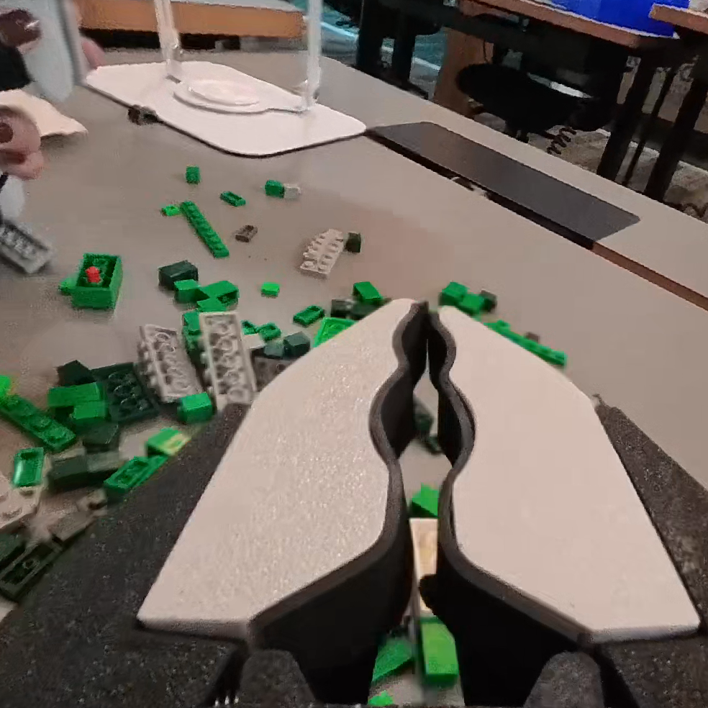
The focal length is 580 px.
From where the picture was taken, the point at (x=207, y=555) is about 73 mm away.
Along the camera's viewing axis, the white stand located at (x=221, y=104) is 521 mm out.
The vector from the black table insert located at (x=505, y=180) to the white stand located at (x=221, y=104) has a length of 256 mm.
